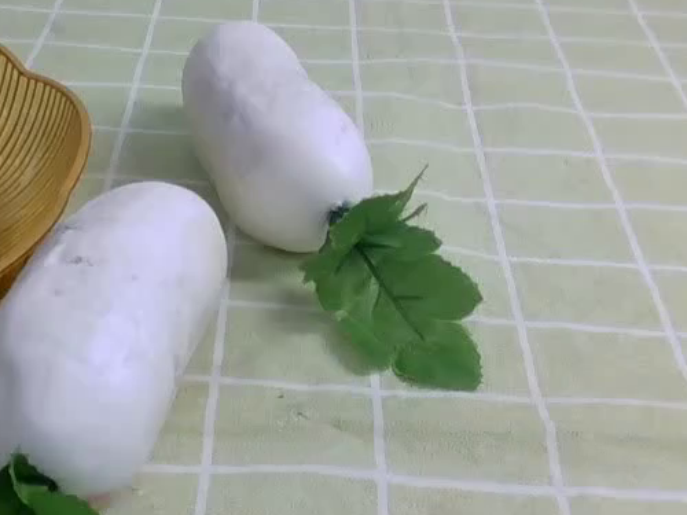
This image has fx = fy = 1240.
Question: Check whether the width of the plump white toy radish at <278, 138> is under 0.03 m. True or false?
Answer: false

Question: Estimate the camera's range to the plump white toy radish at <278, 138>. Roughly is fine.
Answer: about 0.39 m

